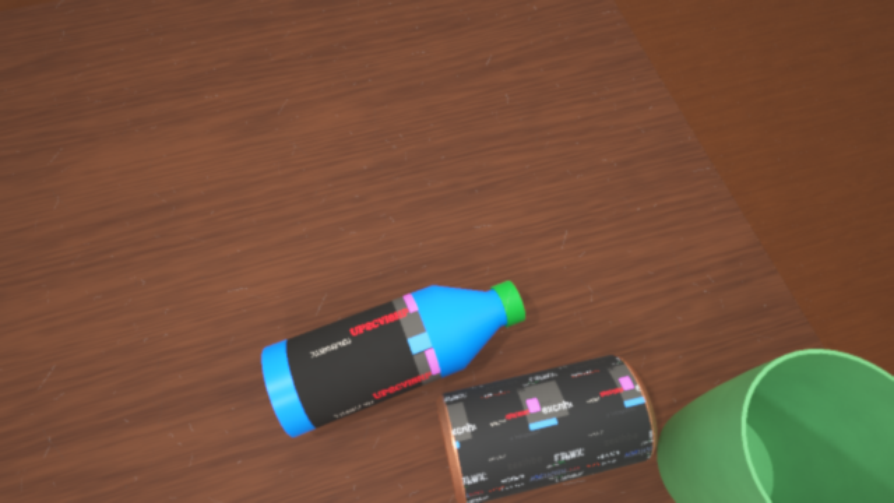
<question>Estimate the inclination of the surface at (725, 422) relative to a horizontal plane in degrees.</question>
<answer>89 deg</answer>
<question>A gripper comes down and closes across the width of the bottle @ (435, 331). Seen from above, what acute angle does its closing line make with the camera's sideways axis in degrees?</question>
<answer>68 deg</answer>
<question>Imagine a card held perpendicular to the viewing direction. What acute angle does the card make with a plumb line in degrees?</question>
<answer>65 deg</answer>
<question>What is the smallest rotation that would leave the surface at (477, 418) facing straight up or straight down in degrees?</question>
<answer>19 deg</answer>
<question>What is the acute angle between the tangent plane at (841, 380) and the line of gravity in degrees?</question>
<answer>1 deg</answer>
